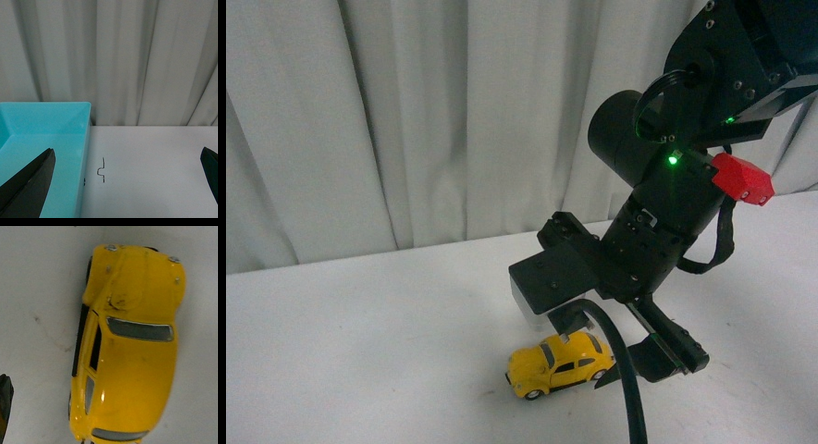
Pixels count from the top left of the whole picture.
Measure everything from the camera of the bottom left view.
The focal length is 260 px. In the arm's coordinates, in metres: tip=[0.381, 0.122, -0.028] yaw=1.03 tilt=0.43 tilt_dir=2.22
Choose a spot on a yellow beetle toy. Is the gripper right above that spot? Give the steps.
Yellow beetle toy: pixel (128, 347)
Spot straight below the gripper: (105, 375)
Error right in the image ≈ 0.009 m
Error up in the image ≈ 0.011 m
Image right, in the arm's axes = (cos(yaw), sin(yaw)) = (cos(1.03), sin(1.03)) = (0.515, 0.857)
Image up, in the arm's axes = (-sin(yaw), cos(yaw)) = (-0.857, 0.515)
Move = error right × image right + error up × image up = 0.009 × (0.515, 0.857) + 0.011 × (-0.857, 0.515) = (-0.005, 0.013) m
New position = tip + move = (0.381, 0.122) + (-0.005, 0.013) = (0.376, 0.135) m
Length of the move = √((-0.005)² + 0.013²) = 0.014 m
Lined up (within 0.02 m)? 0.014 < 0.02, so yes
